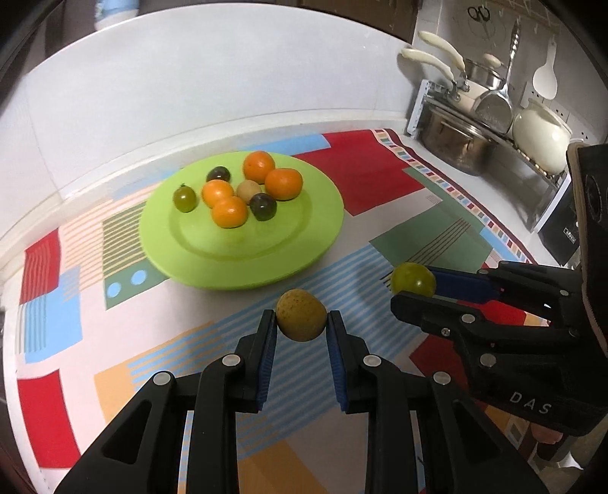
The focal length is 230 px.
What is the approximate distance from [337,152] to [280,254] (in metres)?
0.244

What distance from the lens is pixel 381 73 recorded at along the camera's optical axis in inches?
13.36

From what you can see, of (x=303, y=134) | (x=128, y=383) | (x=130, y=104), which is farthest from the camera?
(x=303, y=134)

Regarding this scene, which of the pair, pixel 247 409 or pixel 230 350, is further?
pixel 230 350

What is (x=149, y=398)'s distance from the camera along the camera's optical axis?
53mm

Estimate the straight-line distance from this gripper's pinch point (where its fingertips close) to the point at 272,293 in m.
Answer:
0.061

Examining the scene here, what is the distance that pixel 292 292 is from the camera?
121 millimetres

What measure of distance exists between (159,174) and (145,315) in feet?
0.643

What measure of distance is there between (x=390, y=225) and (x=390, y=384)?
0.221 meters

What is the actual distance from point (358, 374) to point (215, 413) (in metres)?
0.050

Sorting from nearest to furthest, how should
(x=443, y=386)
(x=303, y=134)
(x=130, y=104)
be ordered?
(x=443, y=386), (x=130, y=104), (x=303, y=134)

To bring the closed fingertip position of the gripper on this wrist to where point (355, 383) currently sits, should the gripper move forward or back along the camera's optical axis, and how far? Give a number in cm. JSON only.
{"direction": "back", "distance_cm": 6.0}

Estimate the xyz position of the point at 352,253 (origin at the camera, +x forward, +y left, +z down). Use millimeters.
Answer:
(223, -50, -5)

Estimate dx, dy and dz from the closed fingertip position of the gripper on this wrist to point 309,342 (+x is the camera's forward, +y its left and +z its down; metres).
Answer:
(0.033, -0.006, 0.027)

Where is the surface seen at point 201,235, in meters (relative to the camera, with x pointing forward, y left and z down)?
(0.211, 0.097, -0.022)

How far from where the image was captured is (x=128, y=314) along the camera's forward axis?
15.7 cm

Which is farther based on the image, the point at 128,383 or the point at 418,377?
the point at 128,383

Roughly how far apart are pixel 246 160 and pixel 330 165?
133 millimetres

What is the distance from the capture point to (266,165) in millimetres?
252

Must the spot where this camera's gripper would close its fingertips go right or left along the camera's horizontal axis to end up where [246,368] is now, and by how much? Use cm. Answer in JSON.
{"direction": "left", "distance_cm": 2.0}

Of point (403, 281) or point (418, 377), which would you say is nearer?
point (418, 377)

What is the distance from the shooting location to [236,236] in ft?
0.710

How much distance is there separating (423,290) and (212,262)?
0.524ft

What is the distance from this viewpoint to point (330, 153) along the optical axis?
34.7 centimetres

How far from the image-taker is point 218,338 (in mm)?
158

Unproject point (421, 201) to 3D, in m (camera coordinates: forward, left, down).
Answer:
(0.299, -0.175, -0.081)

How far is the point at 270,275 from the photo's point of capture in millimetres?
177
